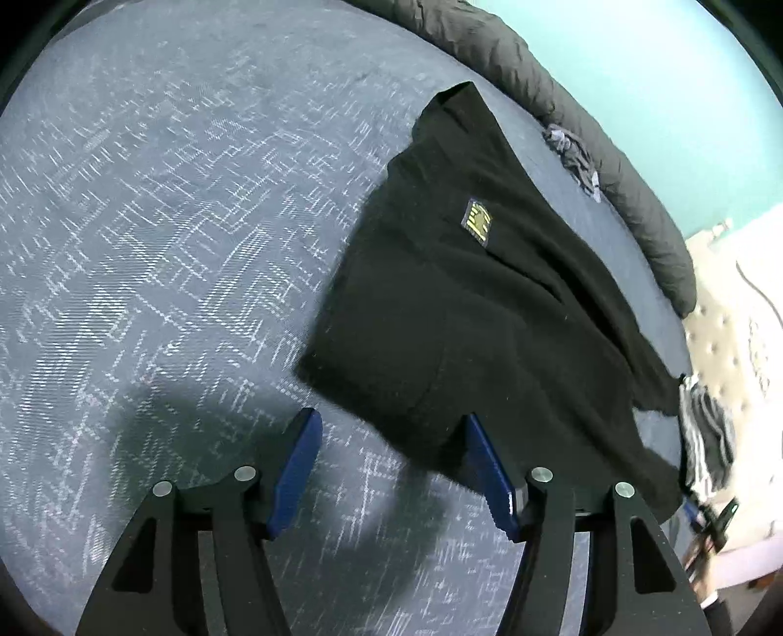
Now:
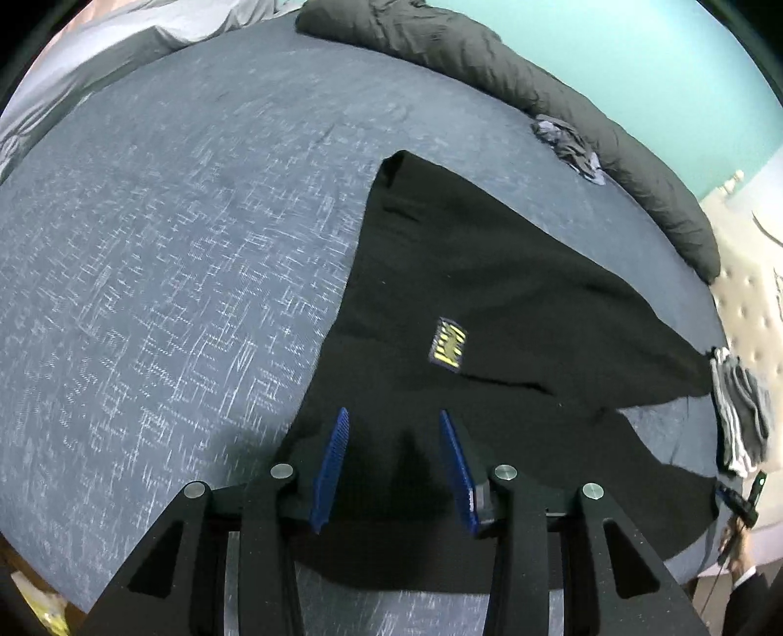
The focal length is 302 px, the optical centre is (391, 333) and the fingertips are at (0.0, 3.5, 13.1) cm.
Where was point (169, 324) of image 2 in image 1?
[163, 193]
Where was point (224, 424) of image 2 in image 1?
[208, 324]
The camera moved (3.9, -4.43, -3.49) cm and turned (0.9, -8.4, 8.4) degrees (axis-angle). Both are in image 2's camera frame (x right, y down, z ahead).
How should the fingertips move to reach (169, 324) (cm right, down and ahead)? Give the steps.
In image 1: (163, 193)
Lens distortion: too large to triangulate
Depth ≈ 15.3 cm
Right of the camera ≈ -14.1 cm
Down from the camera ≈ -0.6 cm
Offset = (right, down, depth) - fingertips = (-14.1, -0.6, 15.3) - (0.0, 3.5, 13.1) = (-14.1, -4.1, 2.2) cm
Between the fingers? no
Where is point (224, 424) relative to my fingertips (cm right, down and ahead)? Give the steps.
In image 1: (208, 324)
Lens distortion: too large to triangulate
Depth ≈ 14.7 cm
Right of the camera ≈ -9.5 cm
Down from the camera ≈ 5.2 cm
Offset = (right, down, depth) - fingertips = (-9.5, 5.2, 14.7) - (0.0, 3.5, 13.1) = (-9.5, 1.7, 1.6) cm
Between the fingers? no
